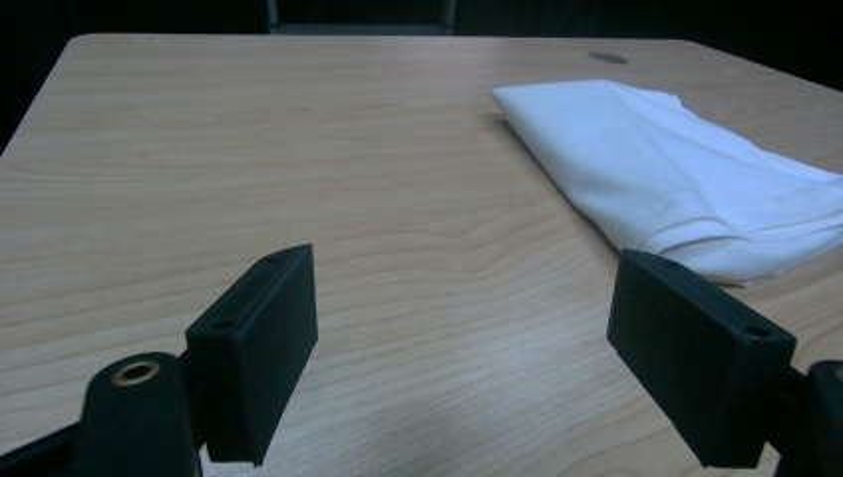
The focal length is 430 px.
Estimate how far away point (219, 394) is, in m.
0.062
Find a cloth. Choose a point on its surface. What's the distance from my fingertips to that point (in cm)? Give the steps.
Where the fingertips would meet: at (458, 267), depth ≈ 11.4 cm
Cloth: at (678, 167), depth ≈ 23.6 cm
Forward = object depth - fingertip depth = 23.6 - 11.4 = 12.2 cm
Right of the fingertips ≈ 13.2 cm
Down from the fingertips ≈ -4.7 cm
Total distance = sqrt(forward^2 + right^2 + down^2) = sqrt(12.2^2 + 13.2^2 + (-4.7)^2) = 18.6 cm
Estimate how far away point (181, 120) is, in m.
0.273
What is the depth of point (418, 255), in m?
0.195
